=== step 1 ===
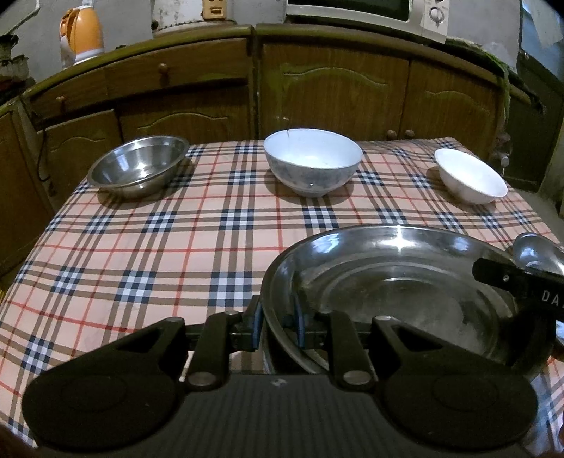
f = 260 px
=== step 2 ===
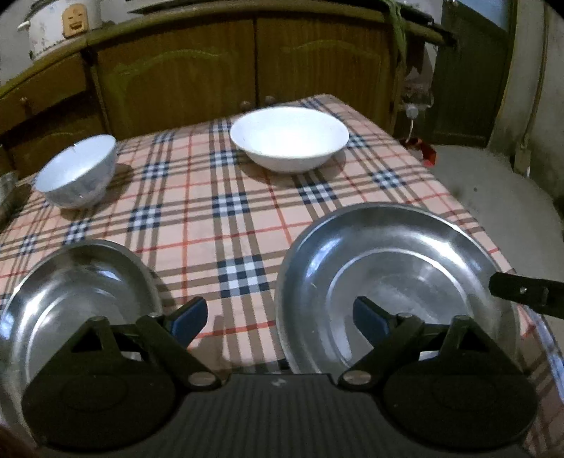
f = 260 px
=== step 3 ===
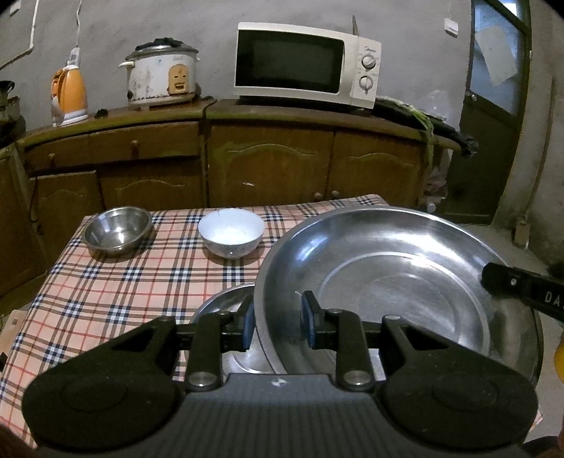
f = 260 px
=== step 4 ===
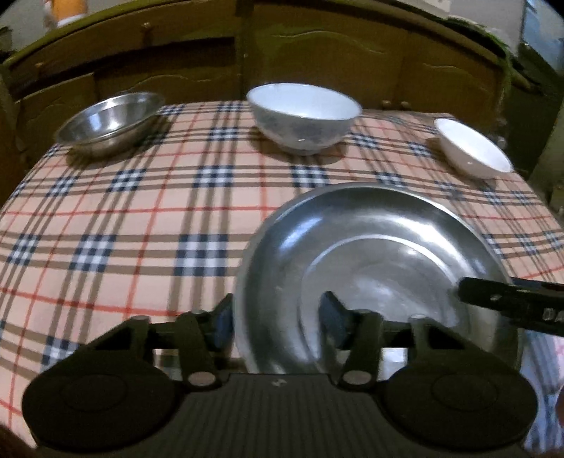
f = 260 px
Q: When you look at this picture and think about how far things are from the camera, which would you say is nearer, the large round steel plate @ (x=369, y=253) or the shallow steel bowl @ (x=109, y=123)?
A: The large round steel plate
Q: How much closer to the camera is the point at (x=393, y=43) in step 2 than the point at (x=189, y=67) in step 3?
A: 272 millimeters
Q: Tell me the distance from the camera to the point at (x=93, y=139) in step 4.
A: 237 millimeters
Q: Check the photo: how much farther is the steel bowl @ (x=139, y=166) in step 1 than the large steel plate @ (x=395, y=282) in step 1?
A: 181 millimeters
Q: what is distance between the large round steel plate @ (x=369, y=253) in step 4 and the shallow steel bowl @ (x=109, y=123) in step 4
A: 401 millimeters
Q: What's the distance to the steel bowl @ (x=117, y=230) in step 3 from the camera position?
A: 534 millimeters
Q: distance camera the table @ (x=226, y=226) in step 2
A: 268 millimeters
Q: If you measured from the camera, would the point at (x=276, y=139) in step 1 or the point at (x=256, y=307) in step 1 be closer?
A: The point at (x=256, y=307) in step 1
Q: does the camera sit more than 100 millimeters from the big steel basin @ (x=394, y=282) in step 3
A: Yep
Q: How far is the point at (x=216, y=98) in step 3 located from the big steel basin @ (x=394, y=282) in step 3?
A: 1172 millimeters
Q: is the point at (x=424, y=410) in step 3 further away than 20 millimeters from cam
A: Yep
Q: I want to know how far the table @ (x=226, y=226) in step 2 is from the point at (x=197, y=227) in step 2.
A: 31 millimeters
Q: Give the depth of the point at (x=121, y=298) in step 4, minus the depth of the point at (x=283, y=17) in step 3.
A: -710 millimeters
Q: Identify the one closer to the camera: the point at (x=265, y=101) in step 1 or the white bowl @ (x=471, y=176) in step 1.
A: The white bowl @ (x=471, y=176) in step 1
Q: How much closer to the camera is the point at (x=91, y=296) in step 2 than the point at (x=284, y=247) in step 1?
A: 90 millimeters
